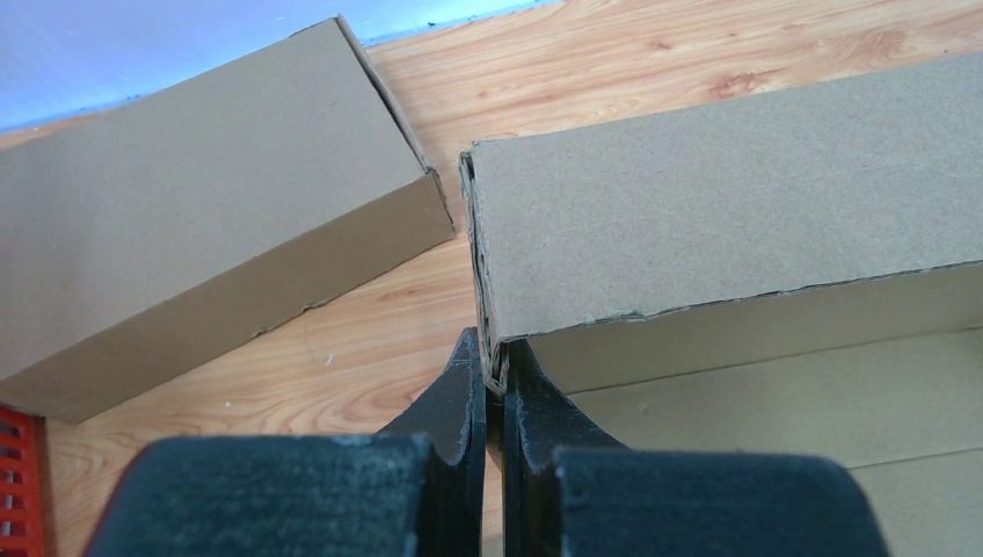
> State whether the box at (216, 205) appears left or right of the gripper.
Left
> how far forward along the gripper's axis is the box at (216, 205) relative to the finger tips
5.4 in
